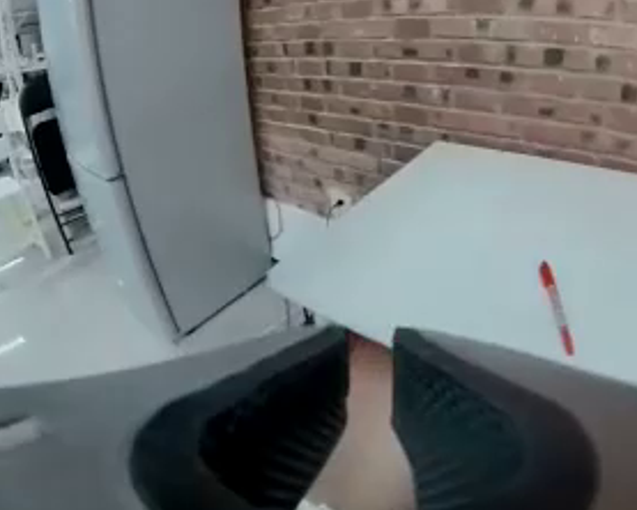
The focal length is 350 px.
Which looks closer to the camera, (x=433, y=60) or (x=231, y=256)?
(x=433, y=60)

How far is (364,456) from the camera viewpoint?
1.704ft

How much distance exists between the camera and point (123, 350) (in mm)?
1359

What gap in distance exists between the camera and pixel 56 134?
1.624 m

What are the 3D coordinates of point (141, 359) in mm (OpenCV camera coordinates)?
(-674, 421, 1319)

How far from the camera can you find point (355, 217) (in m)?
0.587

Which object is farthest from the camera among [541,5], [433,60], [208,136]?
[208,136]

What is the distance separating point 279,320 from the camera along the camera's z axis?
1.440 m

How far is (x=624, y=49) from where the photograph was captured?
461 millimetres

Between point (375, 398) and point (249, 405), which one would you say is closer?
point (249, 405)

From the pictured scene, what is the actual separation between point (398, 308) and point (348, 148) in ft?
2.583

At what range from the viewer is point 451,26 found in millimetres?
672

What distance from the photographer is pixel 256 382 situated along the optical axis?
0.085 metres

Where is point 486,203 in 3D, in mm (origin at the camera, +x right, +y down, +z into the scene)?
(302, -83, 576)

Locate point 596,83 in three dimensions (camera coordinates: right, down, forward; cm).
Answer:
(60.5, -33.9, 53.9)

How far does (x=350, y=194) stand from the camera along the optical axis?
46.84 inches

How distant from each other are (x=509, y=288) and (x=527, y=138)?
50.4 cm

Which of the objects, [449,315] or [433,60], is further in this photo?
[433,60]

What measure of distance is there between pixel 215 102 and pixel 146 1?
402 millimetres

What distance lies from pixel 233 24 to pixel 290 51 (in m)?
0.231

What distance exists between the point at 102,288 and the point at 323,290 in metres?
1.614

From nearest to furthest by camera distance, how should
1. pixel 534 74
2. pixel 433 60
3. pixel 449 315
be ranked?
pixel 449 315 → pixel 534 74 → pixel 433 60

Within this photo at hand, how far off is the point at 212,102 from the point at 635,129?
1235 millimetres
